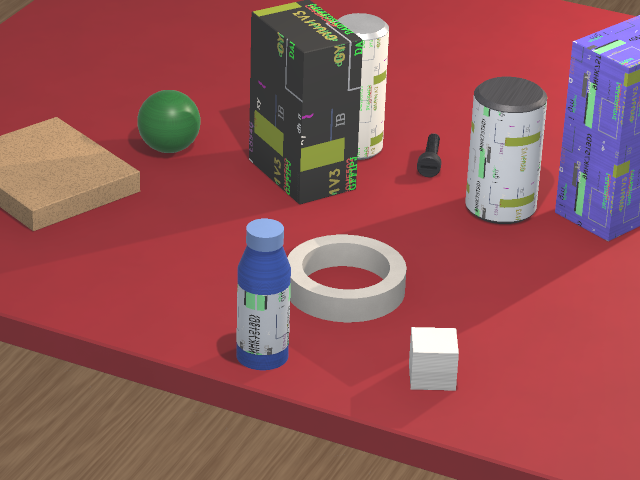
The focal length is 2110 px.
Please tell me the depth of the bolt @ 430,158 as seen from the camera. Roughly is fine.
About 2.0 m.

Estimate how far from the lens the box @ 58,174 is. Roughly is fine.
About 1.9 m.

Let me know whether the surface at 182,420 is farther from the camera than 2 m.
Yes.

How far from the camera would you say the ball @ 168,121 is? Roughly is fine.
About 2.0 m.

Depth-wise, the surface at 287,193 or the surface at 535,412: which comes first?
The surface at 535,412.

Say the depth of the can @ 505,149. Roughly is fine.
About 1.9 m.

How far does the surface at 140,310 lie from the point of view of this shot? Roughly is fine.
About 1.8 m.

